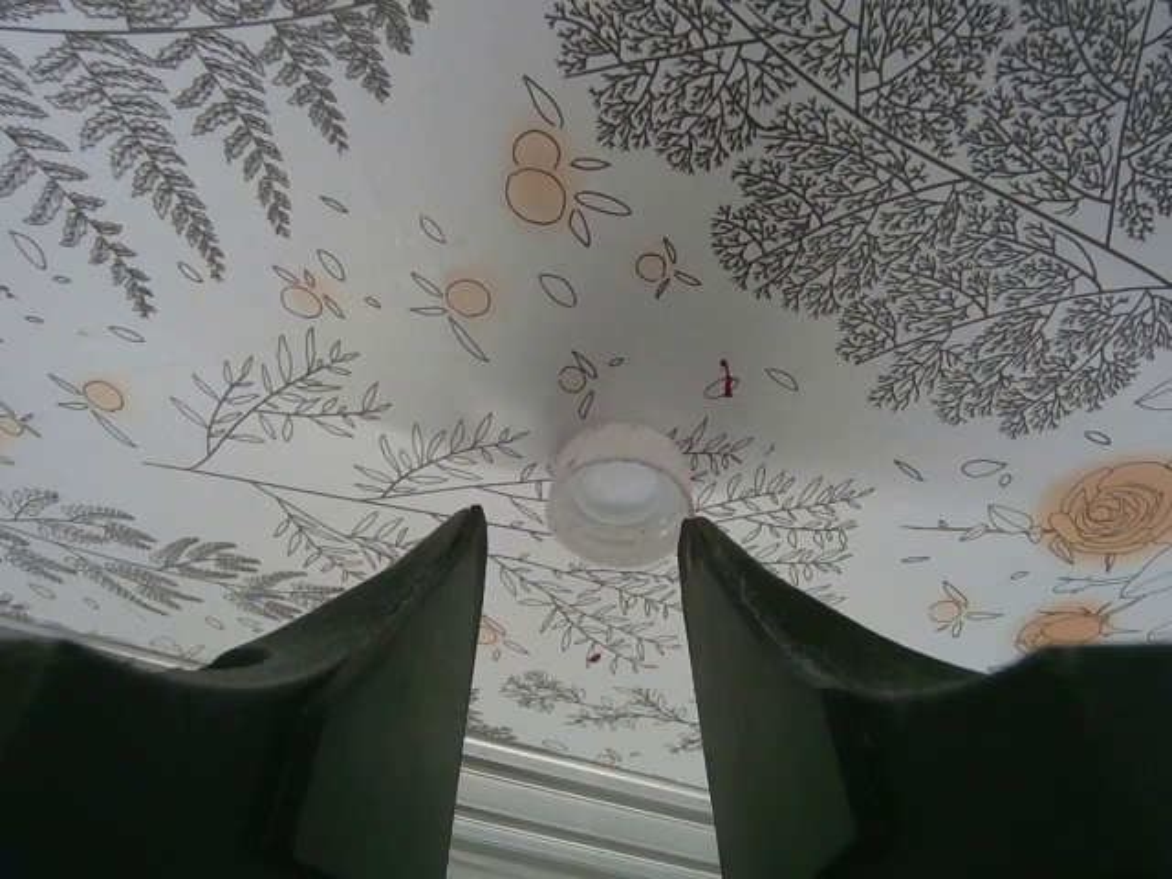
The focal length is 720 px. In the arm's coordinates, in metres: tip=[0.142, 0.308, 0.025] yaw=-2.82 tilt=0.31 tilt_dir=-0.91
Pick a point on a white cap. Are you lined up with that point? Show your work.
White cap: at (619, 495)
Where the gripper would land: (582, 524)
Gap right in the image ≈ 0.008 m
Gap up in the image ≈ 0.007 m
Image right, in the arm's axes = (cos(yaw), sin(yaw)) = (cos(-2.82), sin(-2.82)) = (-0.949, -0.316)
Image up, in the arm's axes = (-sin(yaw), cos(yaw)) = (0.316, -0.949)
Move = gap right · image right + gap up · image up = 0.008 · (-0.949, -0.316) + 0.007 · (0.316, -0.949) = (-0.005, -0.009) m
Target = tip + move = (0.142, 0.308) + (-0.005, -0.009) = (0.137, 0.299) m
Distance to move = √((-0.005)² + (-0.009)²) = 0.010 m
Lined up (within 0.02 m)? 0.010 < 0.02, so yes
